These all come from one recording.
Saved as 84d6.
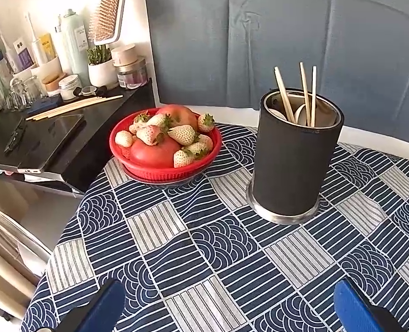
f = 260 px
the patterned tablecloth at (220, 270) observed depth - 31 cm.
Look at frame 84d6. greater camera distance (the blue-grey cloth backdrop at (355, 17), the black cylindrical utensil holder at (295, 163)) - The blue-grey cloth backdrop.
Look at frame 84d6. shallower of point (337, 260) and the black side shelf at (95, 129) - Point (337, 260).
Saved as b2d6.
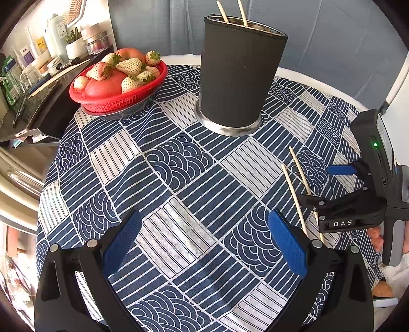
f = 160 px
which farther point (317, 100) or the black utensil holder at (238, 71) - Point (317, 100).
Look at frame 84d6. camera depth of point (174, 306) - 27 cm.
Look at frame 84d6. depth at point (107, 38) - 44 cm.
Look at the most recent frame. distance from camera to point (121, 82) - 18 cm.
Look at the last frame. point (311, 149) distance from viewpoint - 24 cm.
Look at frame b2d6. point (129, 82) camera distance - 17 cm.
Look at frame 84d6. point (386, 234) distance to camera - 32 cm.
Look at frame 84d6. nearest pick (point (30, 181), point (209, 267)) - Point (209, 267).
